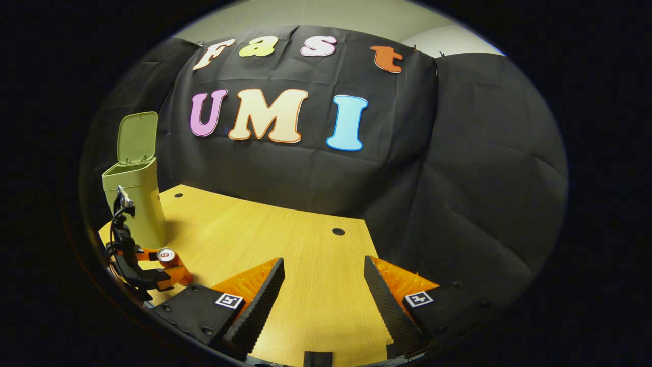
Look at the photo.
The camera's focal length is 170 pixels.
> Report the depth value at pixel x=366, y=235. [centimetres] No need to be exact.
68 cm
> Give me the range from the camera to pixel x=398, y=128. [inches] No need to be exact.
26 in
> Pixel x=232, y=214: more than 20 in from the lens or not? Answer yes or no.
Yes
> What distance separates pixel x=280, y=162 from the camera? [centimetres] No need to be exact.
72 cm
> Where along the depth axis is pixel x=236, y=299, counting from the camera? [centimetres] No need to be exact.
7 cm
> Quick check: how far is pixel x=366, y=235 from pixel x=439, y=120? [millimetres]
768 mm
